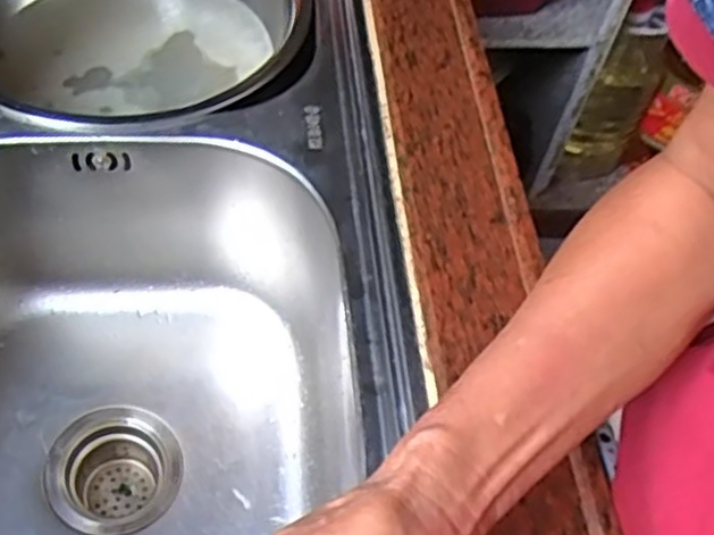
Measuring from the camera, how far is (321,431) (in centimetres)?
61.6

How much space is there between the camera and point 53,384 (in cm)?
65.3

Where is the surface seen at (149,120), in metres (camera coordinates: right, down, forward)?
(-0.160, -0.111, 0.593)

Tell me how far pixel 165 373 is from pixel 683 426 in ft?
1.427

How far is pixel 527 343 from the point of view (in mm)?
329

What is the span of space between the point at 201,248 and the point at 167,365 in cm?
10.8

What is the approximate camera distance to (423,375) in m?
0.461

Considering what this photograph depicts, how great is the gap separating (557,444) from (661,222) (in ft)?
0.342

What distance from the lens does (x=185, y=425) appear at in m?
0.648

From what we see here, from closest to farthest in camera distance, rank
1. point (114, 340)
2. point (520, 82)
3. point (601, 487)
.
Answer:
point (601, 487) < point (114, 340) < point (520, 82)

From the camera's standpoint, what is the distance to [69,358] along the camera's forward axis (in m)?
0.670

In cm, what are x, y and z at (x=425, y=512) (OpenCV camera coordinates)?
(2.3, 8.7, 28.1)

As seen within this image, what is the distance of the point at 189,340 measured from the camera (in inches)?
27.38

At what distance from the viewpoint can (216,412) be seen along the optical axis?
0.659 metres

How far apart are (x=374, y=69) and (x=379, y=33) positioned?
34 mm

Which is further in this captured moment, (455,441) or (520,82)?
(520,82)

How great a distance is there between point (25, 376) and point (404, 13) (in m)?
0.444

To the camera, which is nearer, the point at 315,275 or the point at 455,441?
the point at 455,441

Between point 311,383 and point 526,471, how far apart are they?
35.7 cm

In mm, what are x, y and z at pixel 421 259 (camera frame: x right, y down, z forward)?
(38, -4, 509)

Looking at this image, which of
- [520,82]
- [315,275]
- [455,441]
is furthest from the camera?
[520,82]

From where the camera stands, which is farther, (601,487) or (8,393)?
(8,393)

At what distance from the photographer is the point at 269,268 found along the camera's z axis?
67.9cm
